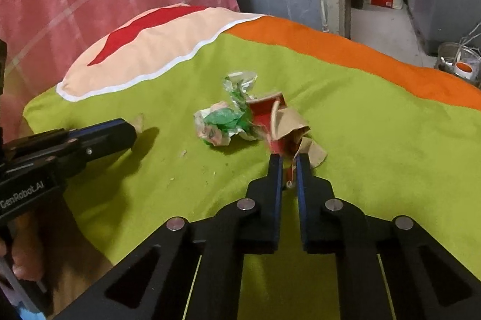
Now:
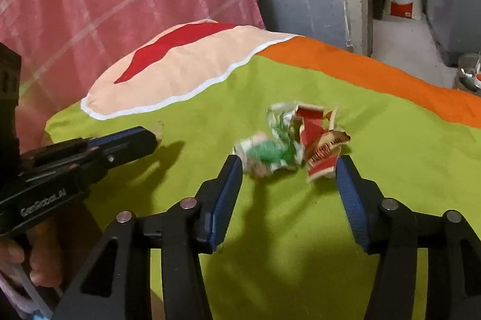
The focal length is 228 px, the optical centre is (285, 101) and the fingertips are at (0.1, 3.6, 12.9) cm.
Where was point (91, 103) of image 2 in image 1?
[65, 86]
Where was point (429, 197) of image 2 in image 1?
[400, 177]
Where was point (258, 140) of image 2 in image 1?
[216, 108]
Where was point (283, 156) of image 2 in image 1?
[239, 121]
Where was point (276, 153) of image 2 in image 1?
[231, 118]
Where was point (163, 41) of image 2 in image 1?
[136, 23]
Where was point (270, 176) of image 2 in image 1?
[227, 144]
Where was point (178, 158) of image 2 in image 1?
[152, 146]
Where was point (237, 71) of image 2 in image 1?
[204, 49]
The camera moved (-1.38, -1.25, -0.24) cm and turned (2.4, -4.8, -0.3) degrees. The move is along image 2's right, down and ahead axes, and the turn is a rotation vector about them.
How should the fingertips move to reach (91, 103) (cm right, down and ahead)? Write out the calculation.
Same point in image 1: (65, 86)
Lens distortion: too large to triangulate
Depth ~ 19.1 cm
Right of the camera ~ -22.4 cm
Down from the camera ~ 0.2 cm
From the fingertips = (right, down, depth) - fingertips = (-22.4, 0.2, 19.1) - (0.1, 3.6, 12.9) = (-22.5, -3.4, 6.2) cm
Between the fingers? no
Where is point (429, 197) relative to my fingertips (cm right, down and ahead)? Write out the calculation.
Same point in image 1: (400, 177)
Lens distortion: too large to triangulate
Depth ~ 11.4 cm
Right of the camera ~ 9.2 cm
Down from the camera ~ 6.1 cm
From the fingertips = (right, down, depth) - fingertips = (9.2, 6.1, 11.4) - (0.1, 3.6, 12.9) = (9.1, 2.5, -1.5) cm
Between the fingers? no
